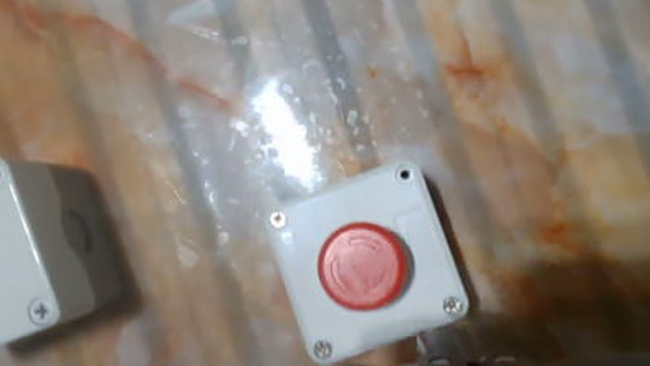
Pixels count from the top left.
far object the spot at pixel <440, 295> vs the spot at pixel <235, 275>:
the spot at pixel <235, 275>
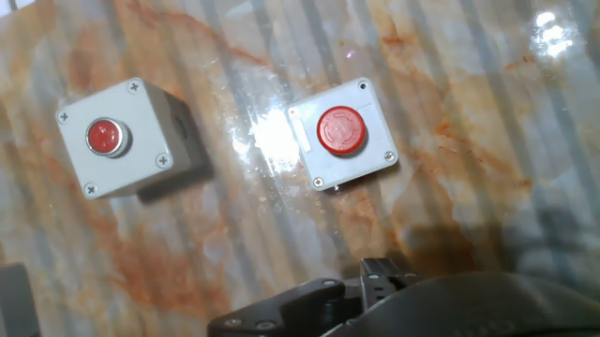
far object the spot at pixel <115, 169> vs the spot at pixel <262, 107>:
the spot at pixel <262, 107>
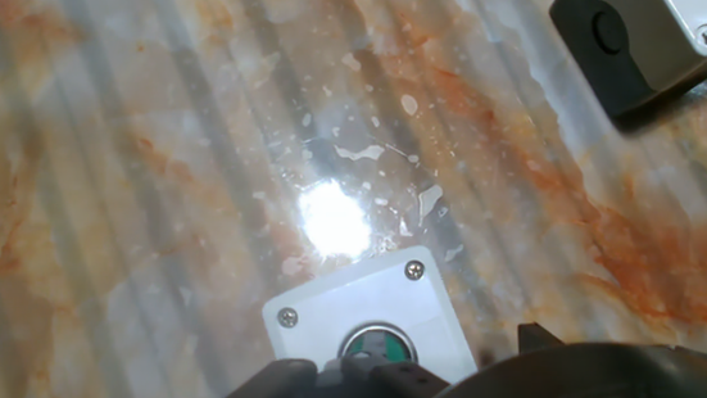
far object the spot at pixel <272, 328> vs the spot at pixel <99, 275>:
the spot at pixel <99, 275>
